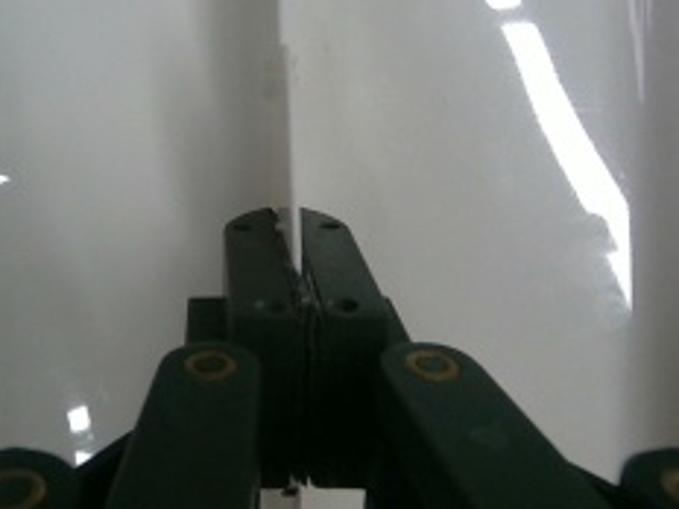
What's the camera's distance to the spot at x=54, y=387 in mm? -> 169 millimeters
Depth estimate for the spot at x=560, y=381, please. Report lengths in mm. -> 192 millimeters
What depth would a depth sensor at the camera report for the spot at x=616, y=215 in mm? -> 196 millimeters
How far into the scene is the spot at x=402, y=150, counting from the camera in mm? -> 187 millimeters
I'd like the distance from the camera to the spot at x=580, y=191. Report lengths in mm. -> 194 millimeters
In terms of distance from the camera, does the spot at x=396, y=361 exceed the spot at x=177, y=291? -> no
